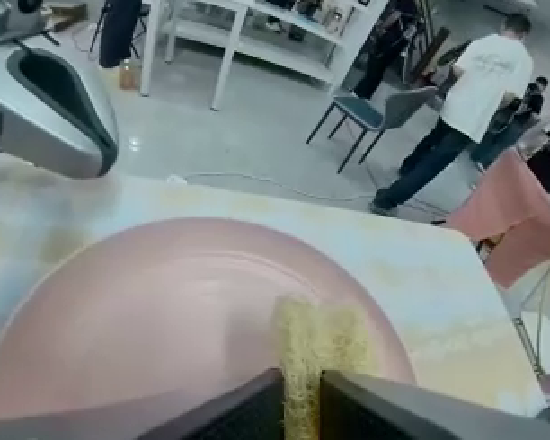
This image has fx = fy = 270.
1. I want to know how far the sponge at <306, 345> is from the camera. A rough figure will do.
0.1 m.
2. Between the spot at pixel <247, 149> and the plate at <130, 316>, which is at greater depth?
The spot at pixel <247, 149>.
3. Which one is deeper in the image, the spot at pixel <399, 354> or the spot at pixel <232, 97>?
The spot at pixel <232, 97>.
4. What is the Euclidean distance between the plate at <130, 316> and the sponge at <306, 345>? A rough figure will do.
0.1 m.
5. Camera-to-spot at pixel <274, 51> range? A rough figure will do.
2.8 m.
